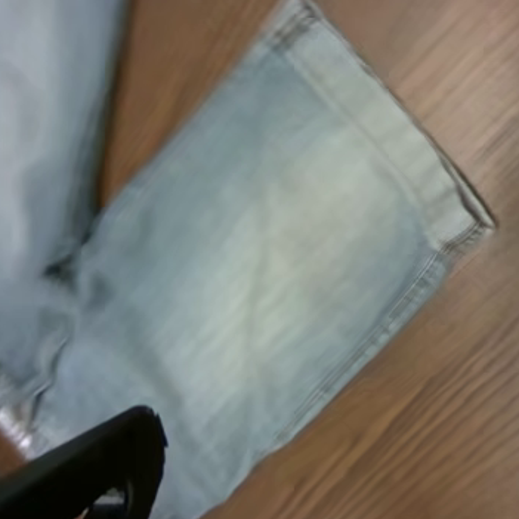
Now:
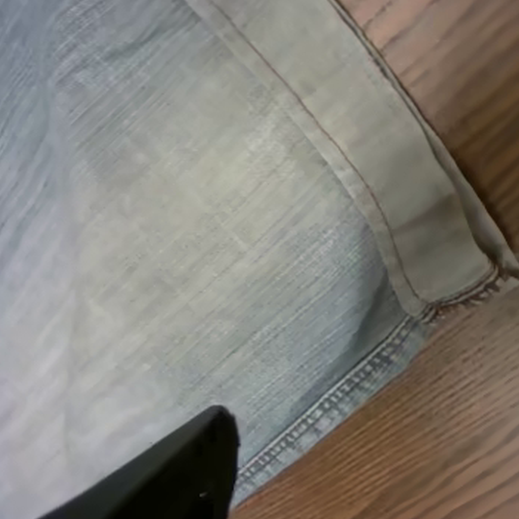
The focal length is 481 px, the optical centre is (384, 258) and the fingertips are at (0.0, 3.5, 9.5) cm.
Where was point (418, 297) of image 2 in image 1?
[438, 238]
